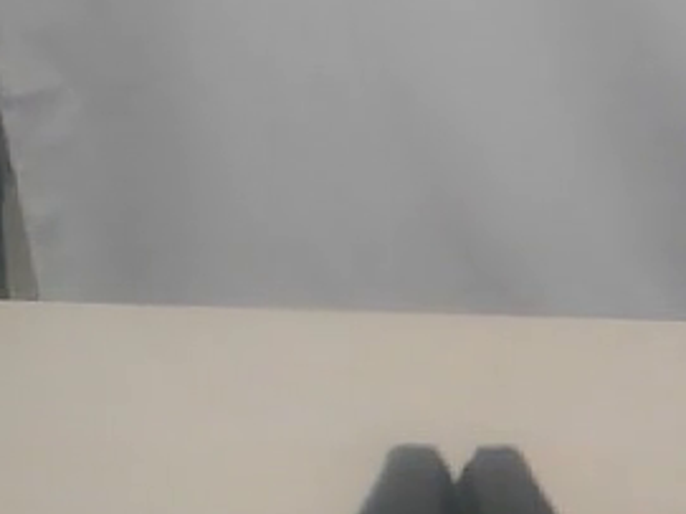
How far is pixel <36, 257> located from pixel <110, 370>, in cm? ~31.3 centimetres
How far is pixel <444, 181> located from pixel <320, 178>, in cm? ~8.5 centimetres
How far is pixel <307, 191> located from pixel <102, 464>, in cm? ~33.4 centimetres
How far is pixel <110, 370> from where the picture was taken, in cm? ~64.3 centimetres
Give me the range from the camera to pixel <444, 181>. (Unit: cm) ~82.6 centimetres
Estimate the distance between the camera and pixel <307, 191>. (Unit: cm) ~85.4 centimetres
Is the camera more than 200 centimetres away from pixel <345, 302>? No
